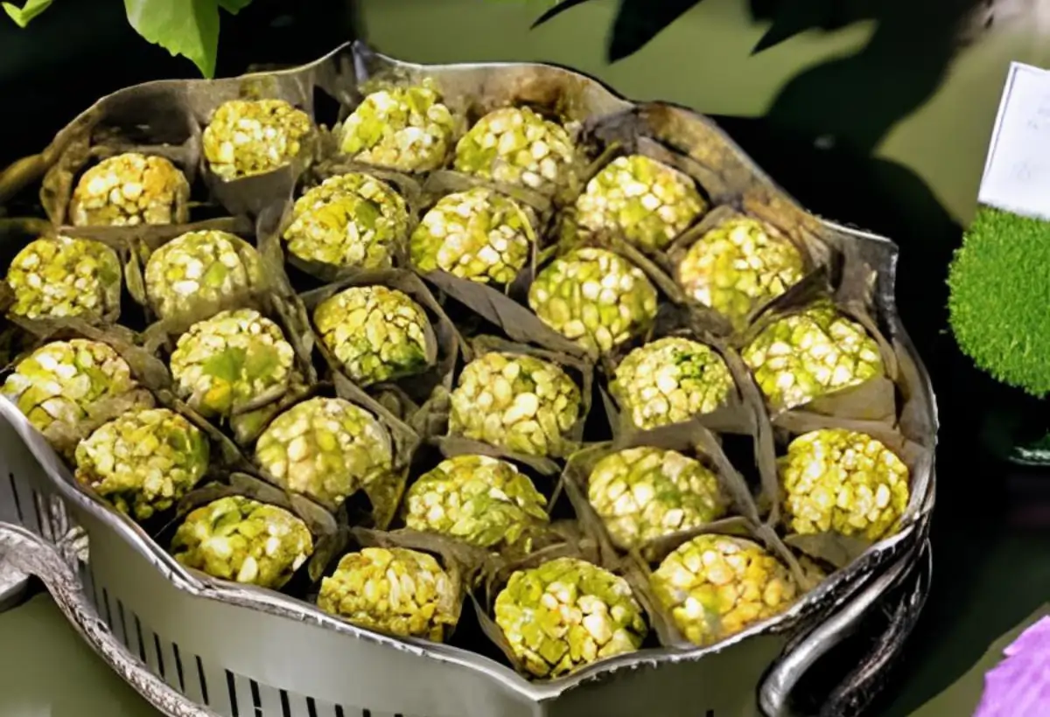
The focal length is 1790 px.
**Question:** How far away from the viewer does the paper wrapper at (x=271, y=497) sit in mm?
**Answer:** 385 mm

**Question:** How far away from the viewer does the yellow-green candy at (x=568, y=616) sit in mm?
**Answer:** 365 mm

**Question:** How far away from the viewer does pixel (x=304, y=361) sit in mm?
**Answer:** 412 mm

**Question:** How far away from the viewer does pixel (x=240, y=564) sit in mm?
**Answer:** 372 mm

**Question:** How far away from the viewer does pixel (x=465, y=555) sit in mm?
**Answer:** 375 mm

